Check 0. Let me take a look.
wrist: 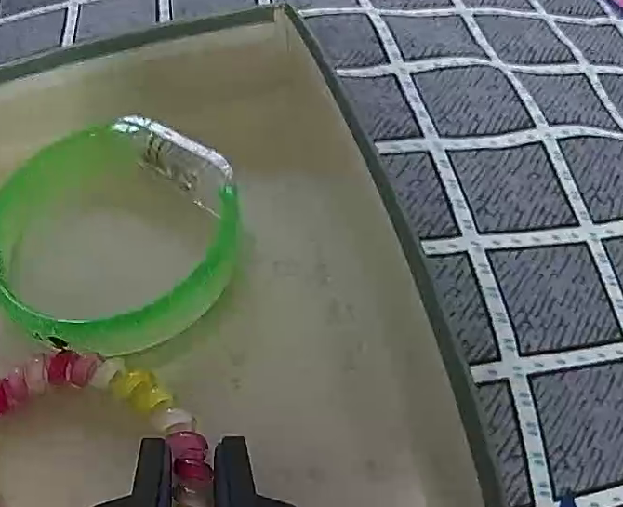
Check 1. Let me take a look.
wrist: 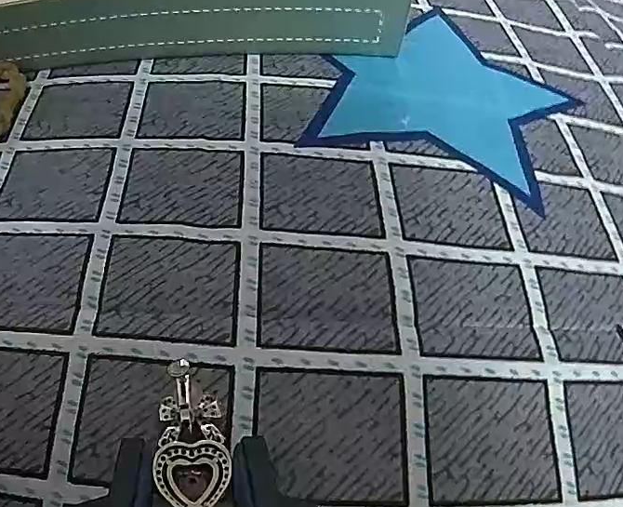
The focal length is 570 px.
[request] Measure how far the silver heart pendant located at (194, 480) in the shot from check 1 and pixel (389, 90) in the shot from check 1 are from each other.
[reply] 162 mm
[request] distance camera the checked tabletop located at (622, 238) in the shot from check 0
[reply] 167 mm
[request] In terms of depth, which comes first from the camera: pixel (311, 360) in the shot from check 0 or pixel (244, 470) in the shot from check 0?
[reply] Pixel (244, 470) in the shot from check 0
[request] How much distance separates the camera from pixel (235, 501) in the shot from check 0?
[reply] 90 mm
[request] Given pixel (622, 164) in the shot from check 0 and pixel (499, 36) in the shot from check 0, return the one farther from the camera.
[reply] Pixel (499, 36) in the shot from check 0
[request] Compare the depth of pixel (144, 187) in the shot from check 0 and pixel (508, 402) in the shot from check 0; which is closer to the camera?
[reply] Pixel (508, 402) in the shot from check 0
